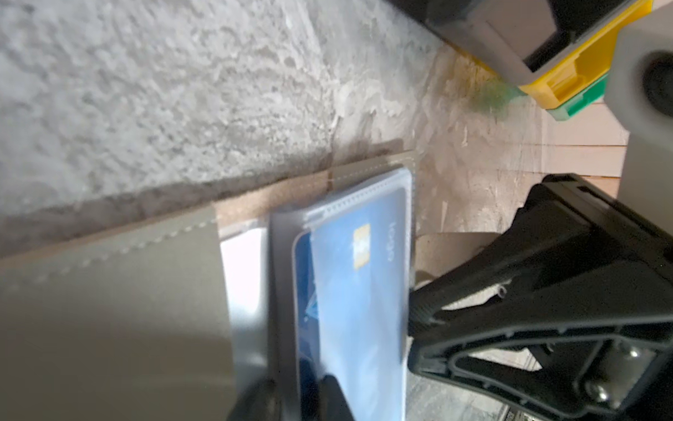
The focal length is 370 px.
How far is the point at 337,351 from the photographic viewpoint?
10.6 centimetres

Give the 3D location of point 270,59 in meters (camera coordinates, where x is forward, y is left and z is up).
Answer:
(0.088, 0.016, 0.034)

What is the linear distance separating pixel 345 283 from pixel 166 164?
0.06 m

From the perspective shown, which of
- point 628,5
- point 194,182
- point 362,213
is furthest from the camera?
point 628,5

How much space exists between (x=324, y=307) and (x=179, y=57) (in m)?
0.07

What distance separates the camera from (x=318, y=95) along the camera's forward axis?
0.346ft

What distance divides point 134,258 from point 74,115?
2.5cm

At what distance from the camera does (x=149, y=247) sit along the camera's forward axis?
0.07 m

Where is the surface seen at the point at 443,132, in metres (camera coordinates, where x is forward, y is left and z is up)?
(0.197, -0.054, 0.038)

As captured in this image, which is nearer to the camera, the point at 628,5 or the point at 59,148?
the point at 59,148

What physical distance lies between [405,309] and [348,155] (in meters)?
0.06

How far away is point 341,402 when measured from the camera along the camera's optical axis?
0.09m

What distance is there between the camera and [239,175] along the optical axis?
0.08 m

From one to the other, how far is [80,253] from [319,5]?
83mm

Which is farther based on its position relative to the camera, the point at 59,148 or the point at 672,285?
the point at 672,285

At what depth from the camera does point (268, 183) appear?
93mm

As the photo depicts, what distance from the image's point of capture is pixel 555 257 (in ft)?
0.51

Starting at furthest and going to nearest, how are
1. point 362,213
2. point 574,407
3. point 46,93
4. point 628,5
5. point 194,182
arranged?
point 628,5
point 574,407
point 362,213
point 194,182
point 46,93

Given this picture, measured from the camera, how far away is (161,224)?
65 millimetres

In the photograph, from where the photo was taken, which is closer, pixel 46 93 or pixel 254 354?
pixel 46 93

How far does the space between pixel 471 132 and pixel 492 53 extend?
102mm

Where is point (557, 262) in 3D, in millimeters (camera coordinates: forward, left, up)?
(156, -85, -18)

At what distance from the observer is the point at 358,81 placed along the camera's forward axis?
0.12 metres
